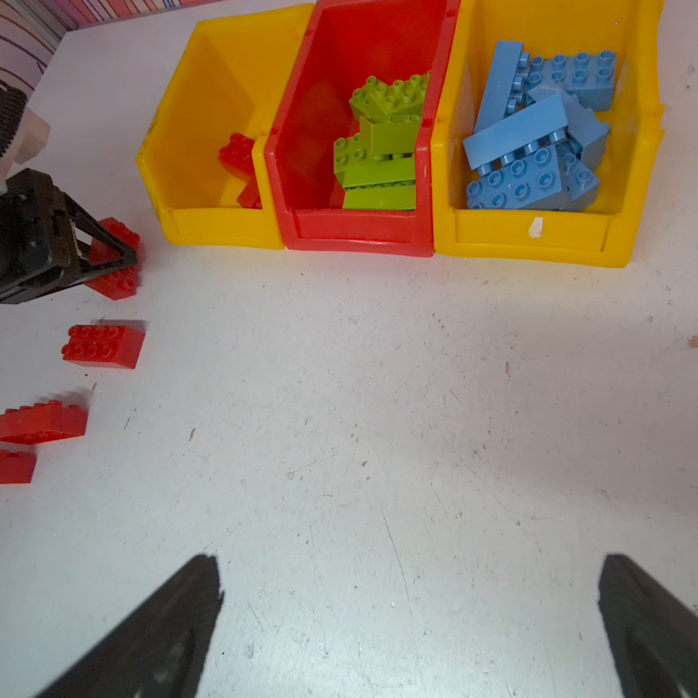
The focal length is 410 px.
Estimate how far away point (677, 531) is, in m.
0.218
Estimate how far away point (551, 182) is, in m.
0.250
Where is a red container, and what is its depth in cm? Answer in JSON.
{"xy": [376, 34], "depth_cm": 32.9}
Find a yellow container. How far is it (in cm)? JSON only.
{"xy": [570, 19], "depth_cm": 28.6}
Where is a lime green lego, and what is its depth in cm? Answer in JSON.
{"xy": [385, 196], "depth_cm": 29.9}
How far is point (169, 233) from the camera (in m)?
0.353
